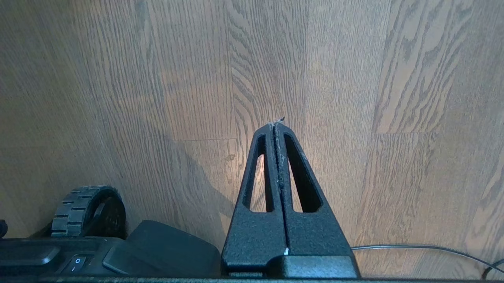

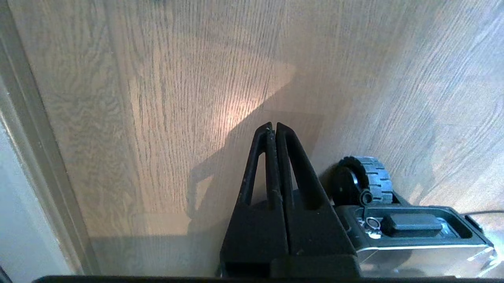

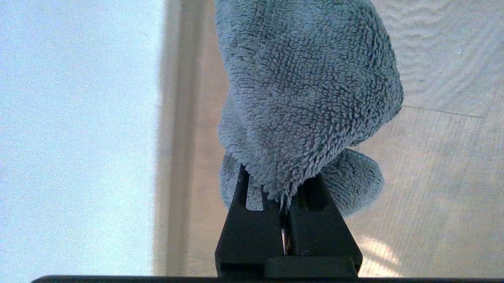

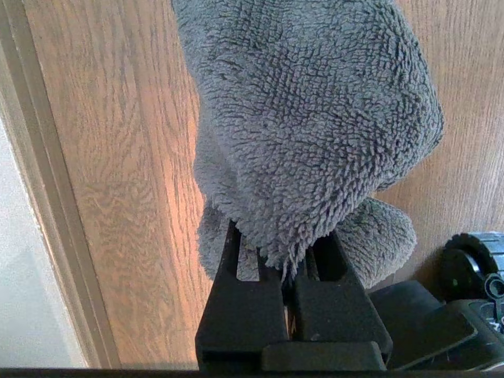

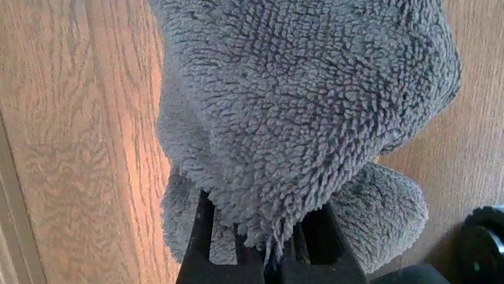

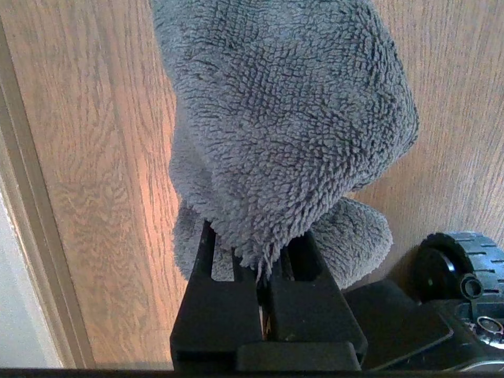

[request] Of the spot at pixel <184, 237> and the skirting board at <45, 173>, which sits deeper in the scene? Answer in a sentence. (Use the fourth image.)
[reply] Of the pair the spot at pixel <184, 237> and the skirting board at <45, 173>, the one farther out is the spot at pixel <184, 237>.
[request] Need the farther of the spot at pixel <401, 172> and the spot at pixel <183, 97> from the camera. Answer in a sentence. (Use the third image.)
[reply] Comparing the spot at pixel <183, 97> and the spot at pixel <401, 172>, the more distant object is the spot at pixel <183, 97>.
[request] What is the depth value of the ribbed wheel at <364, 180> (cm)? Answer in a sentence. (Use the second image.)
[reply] The ribbed wheel at <364, 180> sits 49.8 cm from the camera.
